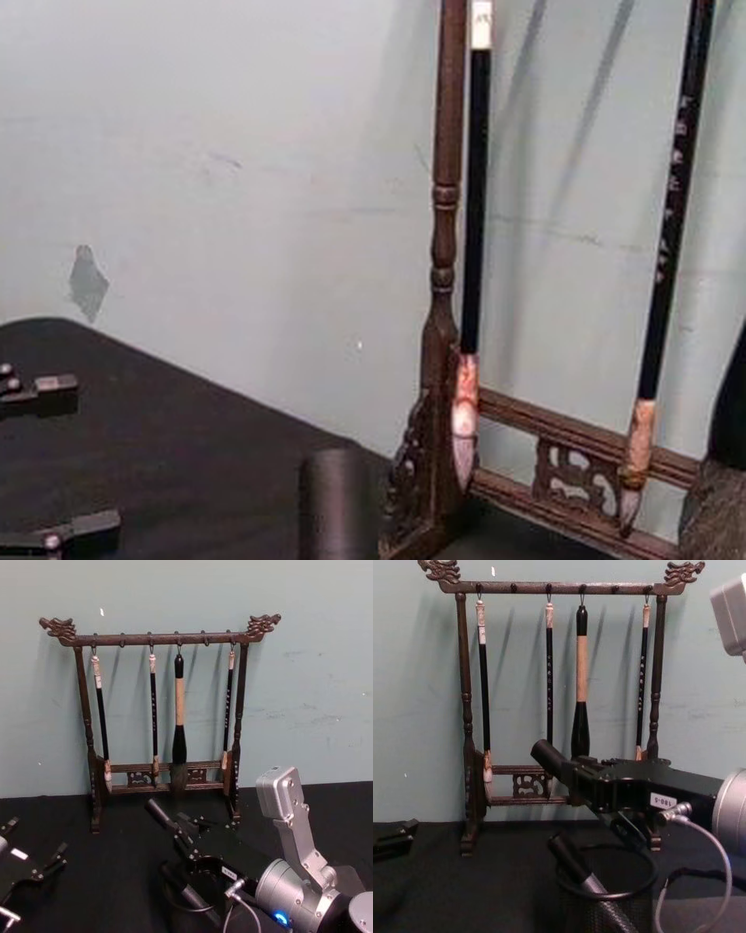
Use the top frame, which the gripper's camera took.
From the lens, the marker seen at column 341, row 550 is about 16 centimeters away.
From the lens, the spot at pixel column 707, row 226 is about 39 centimeters away.
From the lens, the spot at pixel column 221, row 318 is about 64 centimeters away.
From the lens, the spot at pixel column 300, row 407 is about 60 centimeters away.
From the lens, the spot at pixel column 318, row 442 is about 57 centimeters away.
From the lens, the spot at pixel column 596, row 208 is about 42 centimeters away.
